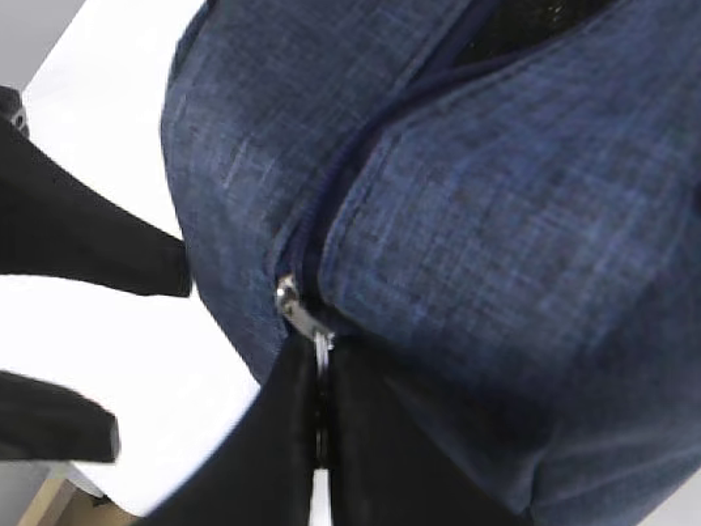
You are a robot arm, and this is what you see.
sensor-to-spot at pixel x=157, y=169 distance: 50.7 cm
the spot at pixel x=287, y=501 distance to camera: 7.0 cm
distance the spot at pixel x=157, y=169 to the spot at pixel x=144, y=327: 13.0 cm
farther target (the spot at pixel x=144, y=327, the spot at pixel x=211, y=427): the spot at pixel x=144, y=327
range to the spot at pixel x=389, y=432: 8.5 cm
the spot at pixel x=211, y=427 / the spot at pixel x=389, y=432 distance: 33.0 cm
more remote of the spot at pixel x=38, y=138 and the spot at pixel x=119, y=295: the spot at pixel x=38, y=138
